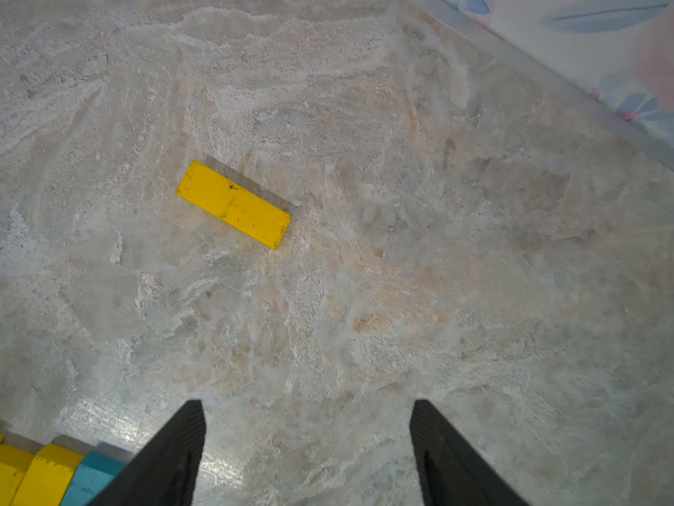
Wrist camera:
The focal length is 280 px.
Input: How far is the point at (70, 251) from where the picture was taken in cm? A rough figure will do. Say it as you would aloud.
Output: twenty-one centimetres
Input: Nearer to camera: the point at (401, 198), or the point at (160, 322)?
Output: the point at (160, 322)
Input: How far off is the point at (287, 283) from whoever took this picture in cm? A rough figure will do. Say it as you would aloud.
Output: twenty-four centimetres
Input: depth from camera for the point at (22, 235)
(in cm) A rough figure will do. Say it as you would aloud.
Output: twenty centimetres
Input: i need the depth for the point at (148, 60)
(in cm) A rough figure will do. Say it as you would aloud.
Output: twenty-three centimetres
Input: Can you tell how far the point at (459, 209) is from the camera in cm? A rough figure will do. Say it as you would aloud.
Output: twenty-nine centimetres
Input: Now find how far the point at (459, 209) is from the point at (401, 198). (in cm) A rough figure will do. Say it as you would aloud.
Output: six centimetres
